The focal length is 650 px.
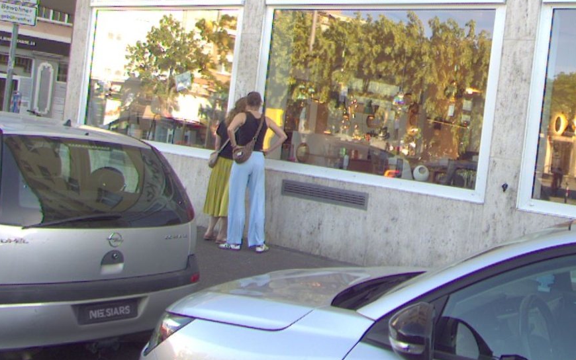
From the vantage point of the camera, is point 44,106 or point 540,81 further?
point 44,106

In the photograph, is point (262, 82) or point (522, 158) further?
point (262, 82)

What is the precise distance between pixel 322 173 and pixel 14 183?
4519 mm

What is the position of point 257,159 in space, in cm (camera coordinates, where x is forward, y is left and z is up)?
(759, 32, 22)

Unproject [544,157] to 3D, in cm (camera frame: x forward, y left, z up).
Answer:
(606, -250, 21)

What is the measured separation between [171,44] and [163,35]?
0.22m

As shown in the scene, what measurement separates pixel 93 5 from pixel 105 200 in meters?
6.99

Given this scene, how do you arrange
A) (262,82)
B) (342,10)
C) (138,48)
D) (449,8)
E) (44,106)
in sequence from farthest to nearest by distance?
(44,106) > (138,48) > (262,82) > (342,10) > (449,8)

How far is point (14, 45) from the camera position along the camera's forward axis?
88.1 feet

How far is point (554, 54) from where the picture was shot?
6.29 m

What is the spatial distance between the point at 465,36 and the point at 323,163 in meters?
5.33

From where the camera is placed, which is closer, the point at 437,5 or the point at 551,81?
the point at 551,81

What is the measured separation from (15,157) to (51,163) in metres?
0.18

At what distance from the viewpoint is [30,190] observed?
3.92 meters

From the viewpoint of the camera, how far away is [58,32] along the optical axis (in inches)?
1085

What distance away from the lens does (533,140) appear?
607 centimetres

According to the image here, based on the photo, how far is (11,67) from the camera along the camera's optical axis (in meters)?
27.1

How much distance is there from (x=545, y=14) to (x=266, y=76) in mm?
3615

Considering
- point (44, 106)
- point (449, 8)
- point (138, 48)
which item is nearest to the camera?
point (449, 8)

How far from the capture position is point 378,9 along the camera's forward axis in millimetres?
7287

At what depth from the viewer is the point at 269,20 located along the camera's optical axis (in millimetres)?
8357

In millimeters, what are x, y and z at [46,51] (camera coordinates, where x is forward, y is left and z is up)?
(27368, 9224, 4861)

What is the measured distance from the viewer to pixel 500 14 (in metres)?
6.30
